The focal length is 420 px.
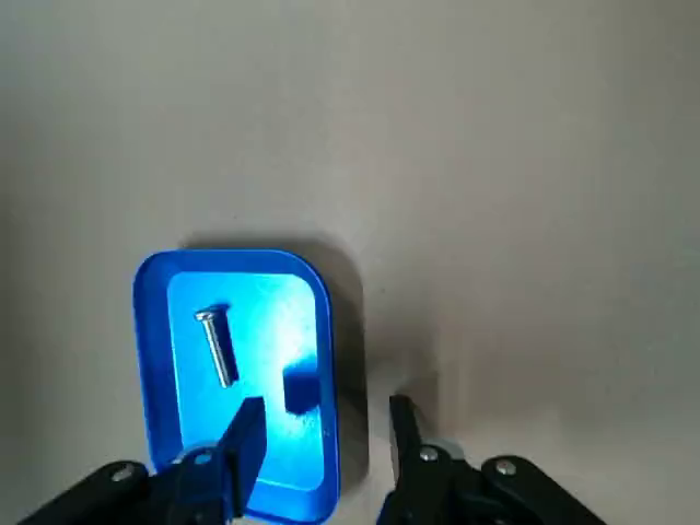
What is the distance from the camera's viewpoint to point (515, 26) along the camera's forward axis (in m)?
0.125

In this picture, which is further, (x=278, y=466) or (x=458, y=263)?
(x=278, y=466)

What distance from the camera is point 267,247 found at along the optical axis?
6.47 inches

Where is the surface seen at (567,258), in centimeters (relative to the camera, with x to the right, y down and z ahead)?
(6.6, -0.2, 12.9)

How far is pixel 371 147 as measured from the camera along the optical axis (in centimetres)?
14.5

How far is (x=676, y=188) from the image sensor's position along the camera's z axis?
117 mm

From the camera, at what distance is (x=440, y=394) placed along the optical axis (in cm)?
14.9

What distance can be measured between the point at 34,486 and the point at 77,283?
12.8 cm

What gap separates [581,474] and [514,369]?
0.040 meters

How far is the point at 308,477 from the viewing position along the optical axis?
0.168 meters

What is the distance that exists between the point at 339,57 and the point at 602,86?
8.2 cm

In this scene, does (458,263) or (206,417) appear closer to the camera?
(458,263)

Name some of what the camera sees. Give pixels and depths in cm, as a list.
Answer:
- small blue tray (268, 317): 16.4 cm
- long screw (217, 346): 16.8 cm

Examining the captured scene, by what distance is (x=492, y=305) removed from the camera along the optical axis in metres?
0.139

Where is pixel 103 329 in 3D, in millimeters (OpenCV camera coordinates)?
(-119, 31, 201)

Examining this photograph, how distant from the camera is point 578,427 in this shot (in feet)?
0.442

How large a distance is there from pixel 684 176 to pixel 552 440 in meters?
0.089

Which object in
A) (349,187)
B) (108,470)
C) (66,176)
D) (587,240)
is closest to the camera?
(108,470)
